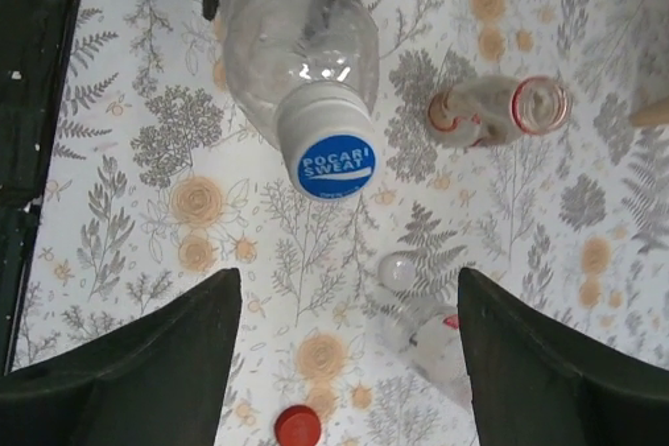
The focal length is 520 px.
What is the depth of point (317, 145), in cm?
15.0
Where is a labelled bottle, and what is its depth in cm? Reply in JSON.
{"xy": [301, 37], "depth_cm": 17.5}
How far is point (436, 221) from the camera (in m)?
0.487
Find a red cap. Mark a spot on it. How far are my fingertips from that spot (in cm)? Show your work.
Where the fingertips would meet: pixel (347, 281), depth ≈ 14.9 cm
Red cap: pixel (297, 429), depth ≈ 44.1 cm
Ahead = object depth - fingertip depth = 44.1 - 14.9 = 29.2 cm
Right of the fingertips ≈ -4.6 cm
Down from the fingertips ≈ 16.5 cm
Total distance = √(ahead² + right² + down²) = √(29.2² + (-4.6)² + 16.5²) = 33.9 cm
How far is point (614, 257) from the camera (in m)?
0.564
